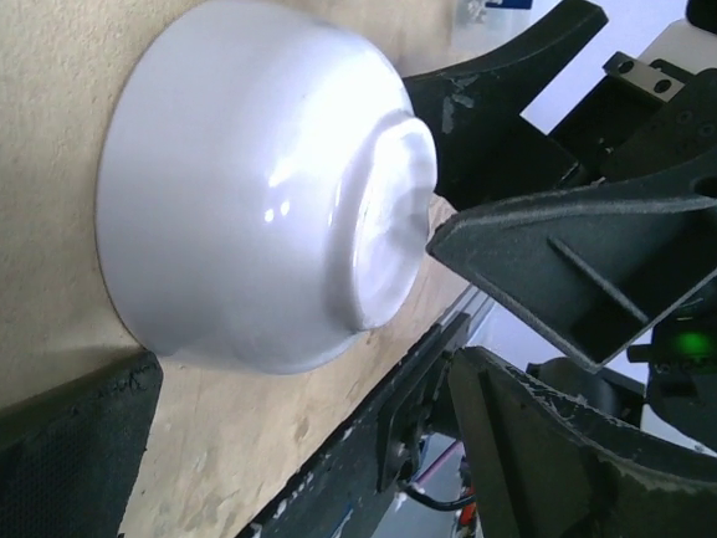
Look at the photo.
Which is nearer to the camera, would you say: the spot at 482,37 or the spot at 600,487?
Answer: The spot at 600,487.
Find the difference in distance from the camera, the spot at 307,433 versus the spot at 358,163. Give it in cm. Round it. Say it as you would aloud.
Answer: Fourteen centimetres.
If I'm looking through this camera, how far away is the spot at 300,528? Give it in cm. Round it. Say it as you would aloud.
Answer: Twenty-seven centimetres.
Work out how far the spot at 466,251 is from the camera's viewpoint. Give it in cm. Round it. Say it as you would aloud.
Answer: Fifteen centimetres.
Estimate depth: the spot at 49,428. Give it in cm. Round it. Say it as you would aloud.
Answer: Ten centimetres.
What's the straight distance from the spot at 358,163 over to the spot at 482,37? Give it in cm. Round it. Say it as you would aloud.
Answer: Twenty-two centimetres.
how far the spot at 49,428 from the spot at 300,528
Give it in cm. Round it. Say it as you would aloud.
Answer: Twenty centimetres.
